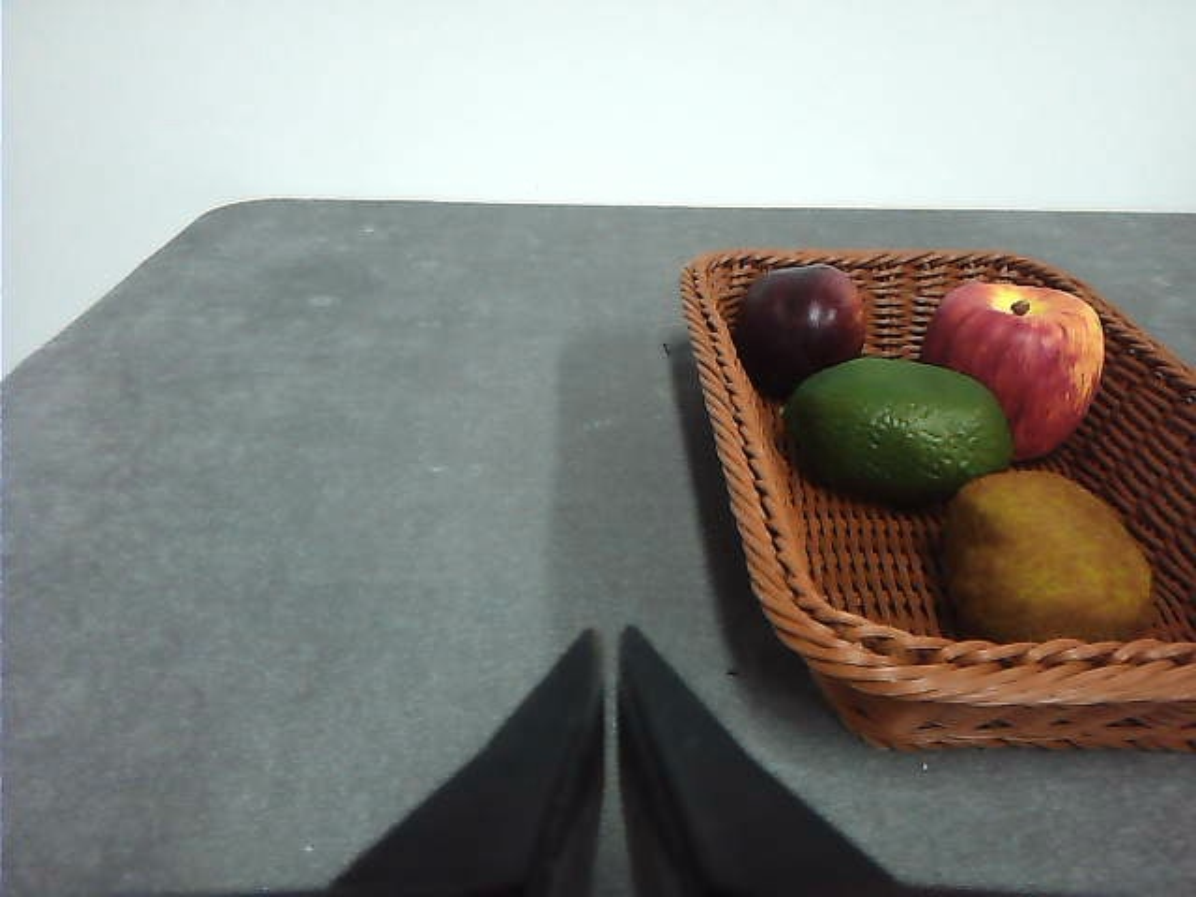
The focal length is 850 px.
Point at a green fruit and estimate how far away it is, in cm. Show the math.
Location: (896, 425)
Opposite edges: (898, 359), (898, 503)
Apparent span = 503 - 359 = 144 px
Real span: about 5.7 cm
Distance from the camera = focal length * real span / apparent span = 850 * 5.7 / 144 = 33.6 cm
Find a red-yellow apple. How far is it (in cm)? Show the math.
Location: (1017, 355)
Opposite edges: (962, 284), (1083, 414)
Apparent span = sqrt((1083 - 962)^2 + (414 - 284)^2) = 178 px
Real span: about 7.2 cm
Distance from the camera = focal length * real span / apparent span = 850 * 7.2 / 178 = 34.4 cm
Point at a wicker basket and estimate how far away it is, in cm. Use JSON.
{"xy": [881, 654], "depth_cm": 21.7}
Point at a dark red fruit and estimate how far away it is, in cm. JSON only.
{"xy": [800, 322], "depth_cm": 38.5}
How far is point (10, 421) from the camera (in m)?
0.390
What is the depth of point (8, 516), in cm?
33.2
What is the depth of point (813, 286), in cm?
38.8
